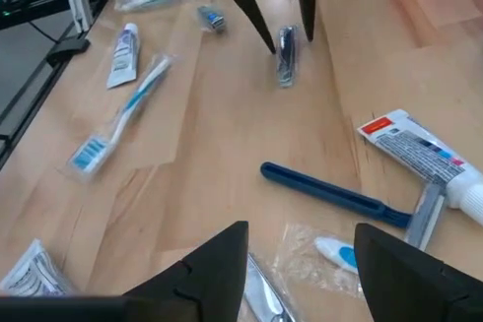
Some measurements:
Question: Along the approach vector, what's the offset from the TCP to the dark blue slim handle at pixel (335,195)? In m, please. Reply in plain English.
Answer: Looking down the gripper's axis, the fingertips are behind the dark blue slim handle at pixel (335,195) by 0.084 m.

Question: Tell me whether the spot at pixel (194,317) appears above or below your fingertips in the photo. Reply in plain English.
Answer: The spot at pixel (194,317) appears below the fingertips in the photo.

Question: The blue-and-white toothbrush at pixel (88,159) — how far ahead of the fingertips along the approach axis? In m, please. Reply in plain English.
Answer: The gripper's remaining advance to be level with the blue-and-white toothbrush at pixel (88,159) is 0.158 m.

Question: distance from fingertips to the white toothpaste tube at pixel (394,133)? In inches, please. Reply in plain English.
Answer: Distance from the claw tips to the white toothpaste tube at pixel (394,133) is estimated at 5.2 in.

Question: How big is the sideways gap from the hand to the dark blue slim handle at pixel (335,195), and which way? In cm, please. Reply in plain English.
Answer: With respect to the gripper tips, the lateral displacement of the dark blue slim handle at pixel (335,195) is 2.4 cm to the right.

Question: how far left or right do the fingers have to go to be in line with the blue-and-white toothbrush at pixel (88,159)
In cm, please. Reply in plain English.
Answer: Lining my fingers up with the blue-and-white toothbrush at pixel (88,159) takes a sideways move of 16.8 cm to the left.

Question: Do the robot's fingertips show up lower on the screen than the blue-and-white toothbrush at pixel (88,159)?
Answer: Yes.

